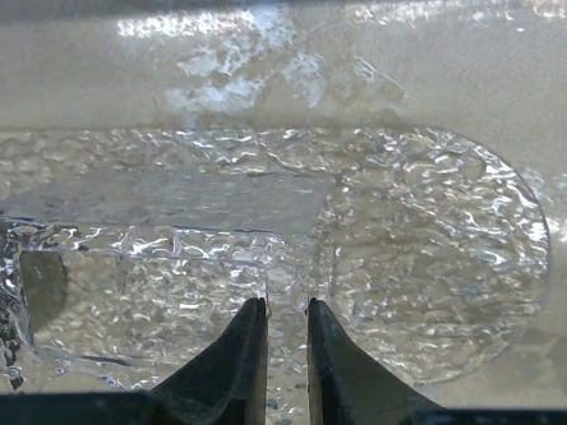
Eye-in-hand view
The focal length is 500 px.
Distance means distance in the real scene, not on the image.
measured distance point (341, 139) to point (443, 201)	5cm.
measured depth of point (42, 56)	23cm.
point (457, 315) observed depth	22cm.
